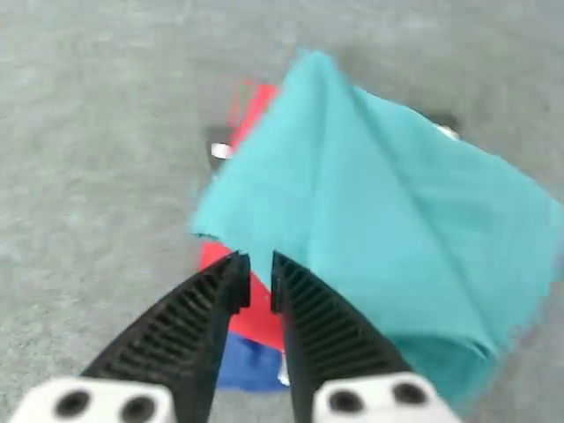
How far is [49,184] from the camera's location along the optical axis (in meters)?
0.276

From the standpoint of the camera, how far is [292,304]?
10.8 centimetres

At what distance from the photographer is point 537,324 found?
0.960 feet

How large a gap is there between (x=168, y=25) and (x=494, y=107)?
238 mm

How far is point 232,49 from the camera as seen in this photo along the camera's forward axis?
281mm

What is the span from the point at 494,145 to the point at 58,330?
333 millimetres

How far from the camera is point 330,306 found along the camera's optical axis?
10.5 cm

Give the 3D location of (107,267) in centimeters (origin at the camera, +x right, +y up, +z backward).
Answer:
(-11.7, -4.2, -27.7)

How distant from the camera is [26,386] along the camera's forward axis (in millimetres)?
276

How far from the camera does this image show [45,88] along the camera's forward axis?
0.275m

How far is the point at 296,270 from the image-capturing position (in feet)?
0.404

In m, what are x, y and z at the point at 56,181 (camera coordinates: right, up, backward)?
(-0.151, 0.017, -0.276)

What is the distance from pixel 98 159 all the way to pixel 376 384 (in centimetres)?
25.4

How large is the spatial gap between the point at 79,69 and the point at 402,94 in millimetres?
226

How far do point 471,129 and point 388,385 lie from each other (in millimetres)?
259

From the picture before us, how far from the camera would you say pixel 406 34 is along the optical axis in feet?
0.939

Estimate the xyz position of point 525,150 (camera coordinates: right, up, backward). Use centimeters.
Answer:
(17.9, 4.1, -29.1)

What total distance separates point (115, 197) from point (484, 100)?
0.271 meters
